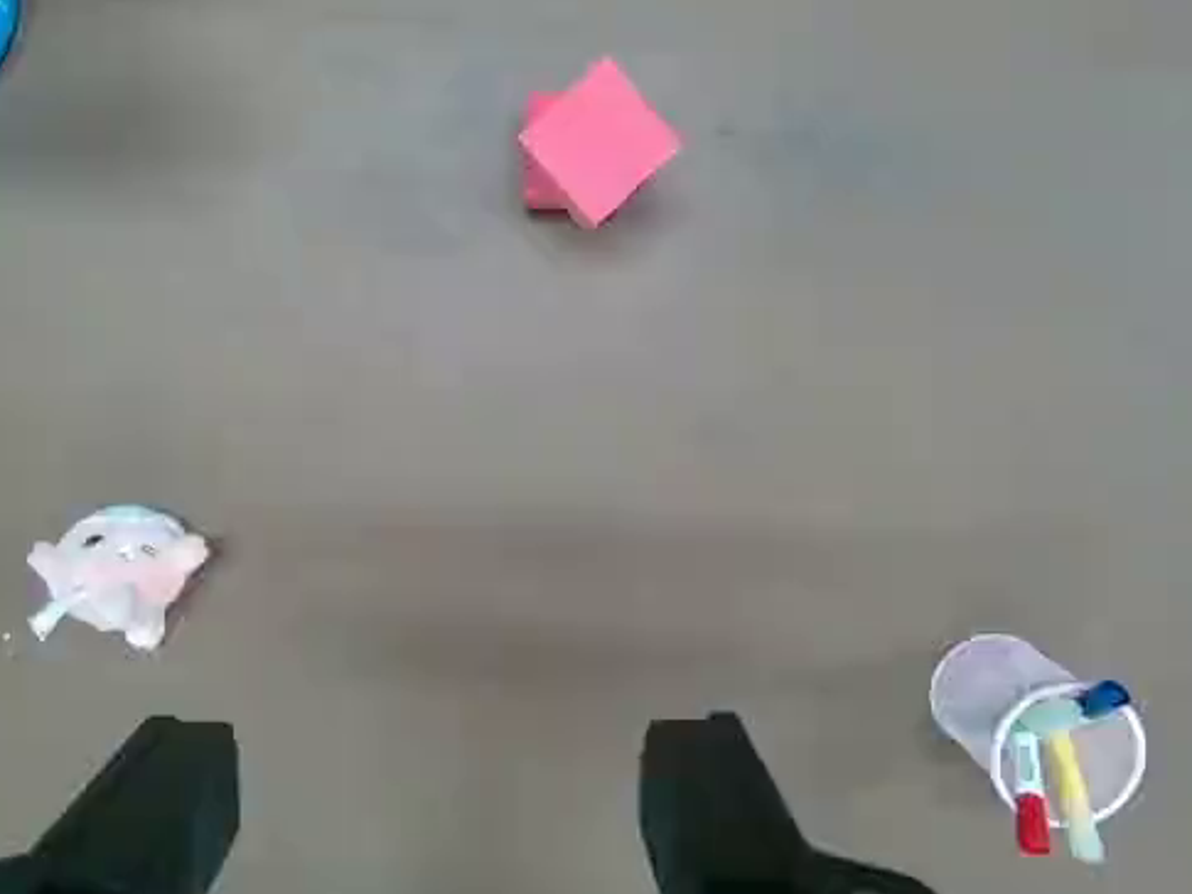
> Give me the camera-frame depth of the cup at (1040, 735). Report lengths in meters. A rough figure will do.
0.54m
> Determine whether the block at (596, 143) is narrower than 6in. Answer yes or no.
yes
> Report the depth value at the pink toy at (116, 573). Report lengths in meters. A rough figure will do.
0.56m
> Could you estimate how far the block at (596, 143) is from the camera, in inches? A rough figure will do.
19in
